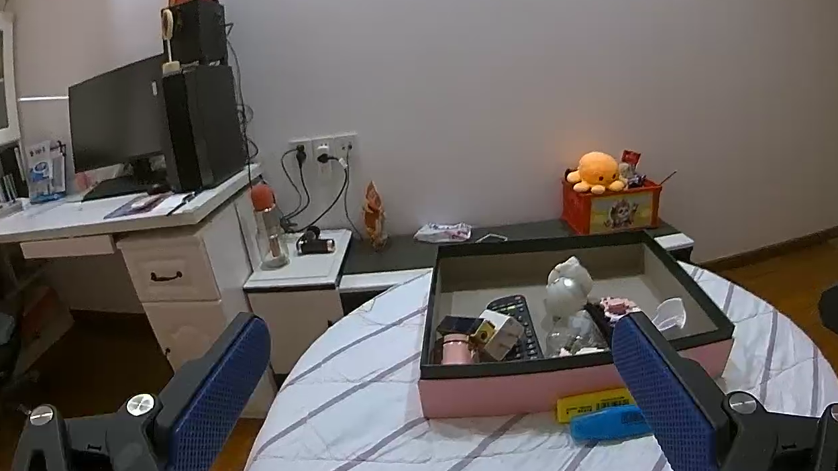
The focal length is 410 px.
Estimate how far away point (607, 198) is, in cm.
128.1
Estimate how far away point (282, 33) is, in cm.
127.4
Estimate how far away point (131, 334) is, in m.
1.501
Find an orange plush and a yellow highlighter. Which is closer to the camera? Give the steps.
Orange plush: pixel (598, 170), depth ≈ 127.8 cm
Yellow highlighter: pixel (583, 404), depth ≈ 28.7 cm
Comparison: 28.7 < 127.8
Closer to the camera: yellow highlighter
